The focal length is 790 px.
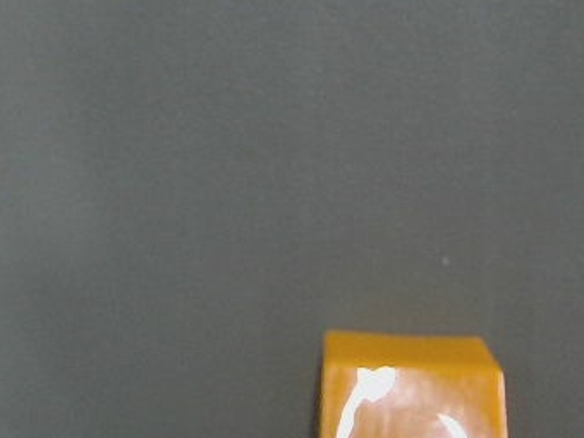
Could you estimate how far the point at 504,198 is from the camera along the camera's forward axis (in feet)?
0.493

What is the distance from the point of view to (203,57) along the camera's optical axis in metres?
0.148

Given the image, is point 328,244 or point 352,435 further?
point 328,244

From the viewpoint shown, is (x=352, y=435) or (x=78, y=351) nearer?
(x=352, y=435)

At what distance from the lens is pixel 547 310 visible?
0.502ft

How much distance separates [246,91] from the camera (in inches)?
5.87

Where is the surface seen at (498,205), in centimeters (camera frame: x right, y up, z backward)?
(4.0, 0.3, -15.0)

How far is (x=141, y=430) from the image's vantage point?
0.524 feet

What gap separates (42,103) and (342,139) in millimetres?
57

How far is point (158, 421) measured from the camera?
0.522ft

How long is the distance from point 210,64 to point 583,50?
71 mm

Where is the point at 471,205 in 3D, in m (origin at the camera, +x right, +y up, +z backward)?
(0.034, 0.003, -0.151)

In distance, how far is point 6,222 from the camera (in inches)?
6.09

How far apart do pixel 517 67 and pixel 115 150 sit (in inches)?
3.06

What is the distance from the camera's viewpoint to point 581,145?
0.486ft

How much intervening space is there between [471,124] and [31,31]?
0.084m

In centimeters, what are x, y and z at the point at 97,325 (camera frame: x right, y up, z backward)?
(-3.7, -2.0, -15.7)

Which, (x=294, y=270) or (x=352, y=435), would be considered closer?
(x=352, y=435)

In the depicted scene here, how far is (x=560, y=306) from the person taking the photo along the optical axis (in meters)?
0.153

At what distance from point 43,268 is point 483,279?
84 millimetres

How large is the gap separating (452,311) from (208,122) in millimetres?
59
